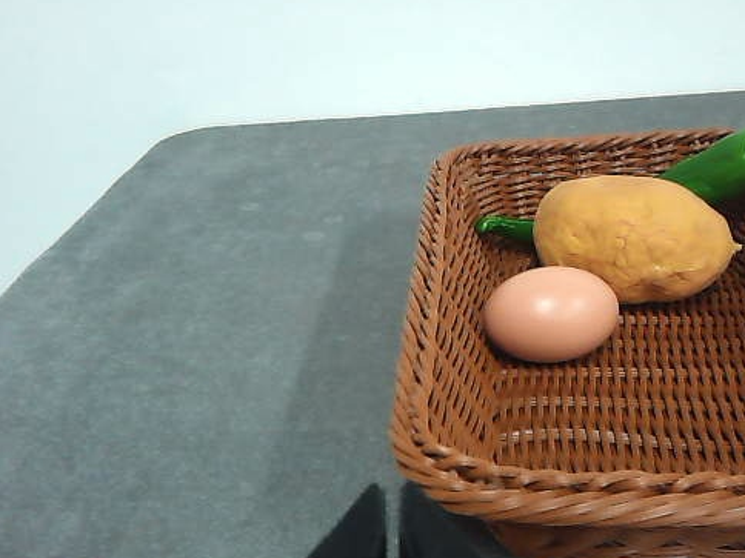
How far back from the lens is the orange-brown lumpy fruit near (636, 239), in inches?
12.6in
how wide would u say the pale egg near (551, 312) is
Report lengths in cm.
6.0cm
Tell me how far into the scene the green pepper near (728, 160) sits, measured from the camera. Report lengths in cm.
36.1cm
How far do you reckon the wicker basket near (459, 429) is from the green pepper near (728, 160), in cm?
22.0cm
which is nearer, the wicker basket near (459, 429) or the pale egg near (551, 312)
The wicker basket
